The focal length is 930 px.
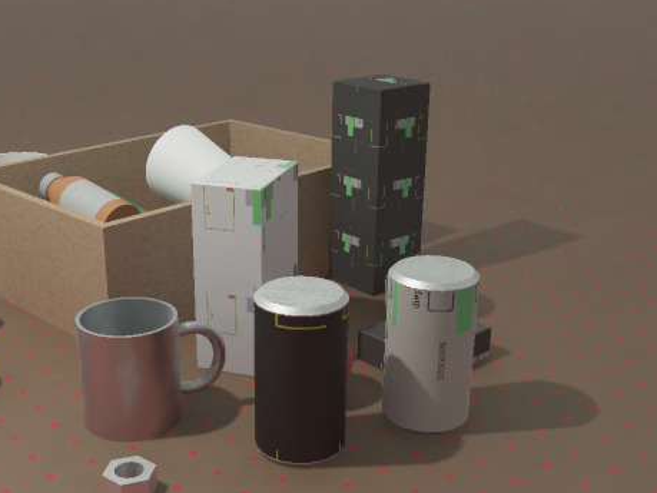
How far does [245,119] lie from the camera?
5.905ft

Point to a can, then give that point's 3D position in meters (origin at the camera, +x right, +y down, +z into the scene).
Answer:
(301, 369), at (-0.018, 0.082, 0.626)

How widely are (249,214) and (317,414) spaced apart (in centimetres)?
18.0

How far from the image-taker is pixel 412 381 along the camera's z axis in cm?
68.7

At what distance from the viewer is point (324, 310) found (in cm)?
61.8

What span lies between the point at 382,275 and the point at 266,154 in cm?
27.9

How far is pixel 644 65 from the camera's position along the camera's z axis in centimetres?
248.8

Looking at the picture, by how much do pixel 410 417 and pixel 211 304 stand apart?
0.193 m

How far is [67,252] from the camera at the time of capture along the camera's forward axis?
32.42 inches

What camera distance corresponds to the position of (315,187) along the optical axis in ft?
3.165

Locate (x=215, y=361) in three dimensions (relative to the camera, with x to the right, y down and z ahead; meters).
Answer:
(-0.088, 0.089, 0.717)

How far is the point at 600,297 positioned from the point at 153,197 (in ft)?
1.724

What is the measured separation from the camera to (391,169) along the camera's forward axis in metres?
0.928

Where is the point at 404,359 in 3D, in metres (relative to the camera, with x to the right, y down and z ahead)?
(0.055, 0.082, 0.685)

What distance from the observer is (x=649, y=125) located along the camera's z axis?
5.828ft

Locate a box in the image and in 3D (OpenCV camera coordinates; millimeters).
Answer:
[241, 248], at (-70, 2, 749)

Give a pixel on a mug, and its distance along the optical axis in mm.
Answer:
(136, 367), 661 mm
